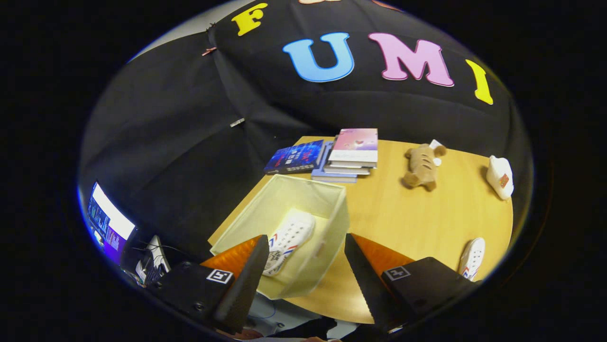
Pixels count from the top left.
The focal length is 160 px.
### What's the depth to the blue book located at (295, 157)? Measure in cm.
66.5 cm

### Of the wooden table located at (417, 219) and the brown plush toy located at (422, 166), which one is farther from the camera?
the brown plush toy

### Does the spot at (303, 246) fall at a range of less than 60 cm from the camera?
yep

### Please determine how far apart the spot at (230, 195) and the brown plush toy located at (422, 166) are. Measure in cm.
109.1 cm

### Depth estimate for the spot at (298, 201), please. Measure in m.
0.444 m

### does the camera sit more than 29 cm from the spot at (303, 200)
yep

